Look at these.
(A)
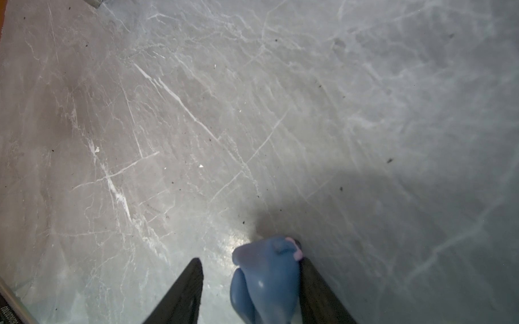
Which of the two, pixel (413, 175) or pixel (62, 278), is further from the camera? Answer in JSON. {"result": "pixel (62, 278)"}
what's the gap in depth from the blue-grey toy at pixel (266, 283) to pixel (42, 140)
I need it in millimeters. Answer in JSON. {"result_mm": 159}
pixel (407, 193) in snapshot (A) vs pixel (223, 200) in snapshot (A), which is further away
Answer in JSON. {"result": "pixel (223, 200) in snapshot (A)"}
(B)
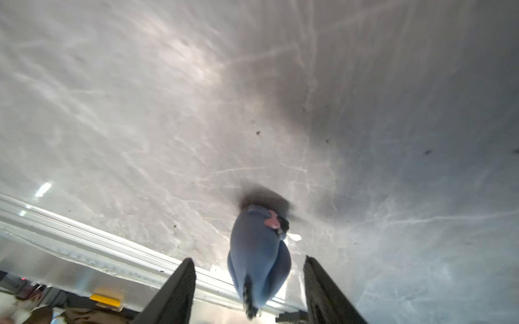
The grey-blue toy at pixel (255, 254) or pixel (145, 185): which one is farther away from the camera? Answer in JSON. {"result": "pixel (145, 185)"}
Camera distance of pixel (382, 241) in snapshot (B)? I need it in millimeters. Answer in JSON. {"result_mm": 116}
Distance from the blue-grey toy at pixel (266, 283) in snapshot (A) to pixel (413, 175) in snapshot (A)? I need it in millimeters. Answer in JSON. {"result_mm": 81}
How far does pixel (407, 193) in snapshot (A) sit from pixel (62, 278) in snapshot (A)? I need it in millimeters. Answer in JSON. {"result_mm": 321}
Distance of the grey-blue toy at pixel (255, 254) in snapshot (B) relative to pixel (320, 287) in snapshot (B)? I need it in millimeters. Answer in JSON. {"result_mm": 29}
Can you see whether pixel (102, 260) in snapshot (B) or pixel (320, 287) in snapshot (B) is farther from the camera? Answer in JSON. {"result": "pixel (102, 260) in snapshot (B)"}
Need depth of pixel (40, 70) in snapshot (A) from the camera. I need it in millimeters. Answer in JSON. {"result_mm": 262}
